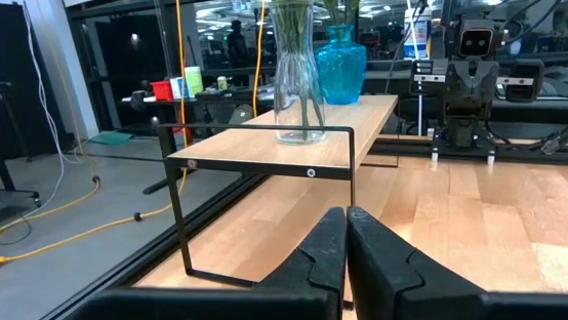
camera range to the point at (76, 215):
8.7 ft
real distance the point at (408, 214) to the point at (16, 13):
15.3 ft
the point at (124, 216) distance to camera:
8.4 ft
